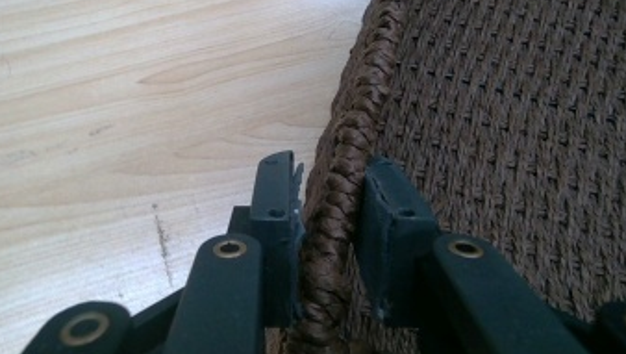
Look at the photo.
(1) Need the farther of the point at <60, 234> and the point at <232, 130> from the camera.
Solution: That would be the point at <232, 130>.
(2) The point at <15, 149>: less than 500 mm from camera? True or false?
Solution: True.
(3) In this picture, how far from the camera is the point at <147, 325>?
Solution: Its depth is about 64 mm.
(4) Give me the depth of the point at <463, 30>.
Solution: It's roughly 276 mm from the lens.
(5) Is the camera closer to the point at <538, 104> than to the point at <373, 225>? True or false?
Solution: False.
